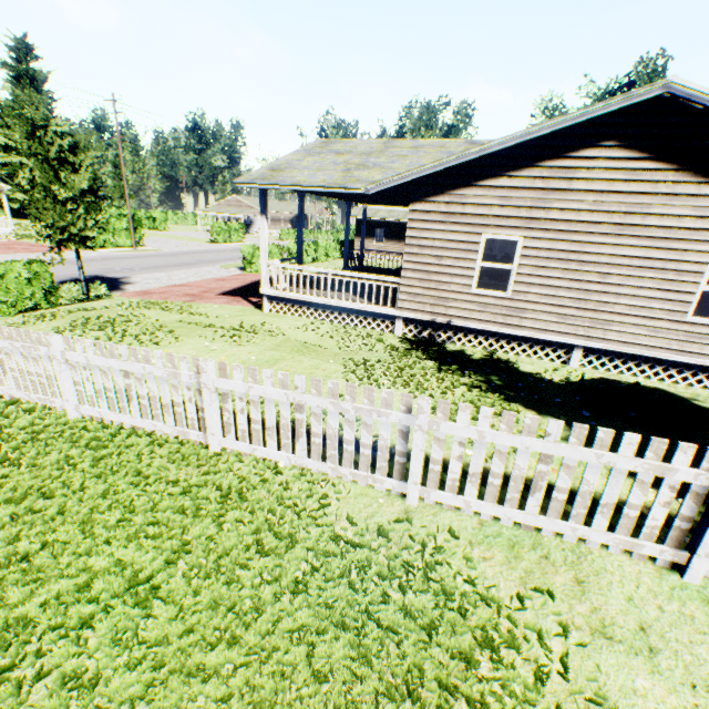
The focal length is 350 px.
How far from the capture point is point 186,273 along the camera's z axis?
23.3 m

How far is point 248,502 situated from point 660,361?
10.6 m

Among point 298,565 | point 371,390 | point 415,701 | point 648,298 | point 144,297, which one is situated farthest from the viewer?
point 144,297

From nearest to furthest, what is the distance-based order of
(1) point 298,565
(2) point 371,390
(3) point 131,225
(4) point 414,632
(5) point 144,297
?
(4) point 414,632 < (1) point 298,565 < (2) point 371,390 < (5) point 144,297 < (3) point 131,225

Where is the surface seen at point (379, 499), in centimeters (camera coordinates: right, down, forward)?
(26, 150, 367)

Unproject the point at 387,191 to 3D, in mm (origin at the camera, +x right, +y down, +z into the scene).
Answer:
(938, -4689, 10172)

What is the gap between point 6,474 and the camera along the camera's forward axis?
13.0 feet

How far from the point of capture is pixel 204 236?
5544 centimetres

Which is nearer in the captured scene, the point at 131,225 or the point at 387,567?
the point at 387,567

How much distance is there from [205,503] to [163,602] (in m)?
1.01

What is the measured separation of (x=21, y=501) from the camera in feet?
11.9

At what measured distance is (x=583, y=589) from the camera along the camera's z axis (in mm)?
2916

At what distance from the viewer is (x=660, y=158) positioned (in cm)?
787

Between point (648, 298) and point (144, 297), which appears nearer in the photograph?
point (648, 298)

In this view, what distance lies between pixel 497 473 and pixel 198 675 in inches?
109

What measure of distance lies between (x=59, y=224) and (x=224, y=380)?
540 inches

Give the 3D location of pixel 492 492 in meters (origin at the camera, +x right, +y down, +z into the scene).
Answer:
(1.35, 1.35, 3.47)

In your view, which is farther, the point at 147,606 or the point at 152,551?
the point at 152,551

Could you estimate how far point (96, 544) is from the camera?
3.07 metres

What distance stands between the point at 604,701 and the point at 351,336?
9.32 meters

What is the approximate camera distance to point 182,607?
2.55m

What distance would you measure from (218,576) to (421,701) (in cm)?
165

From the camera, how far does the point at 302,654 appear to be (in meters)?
2.29
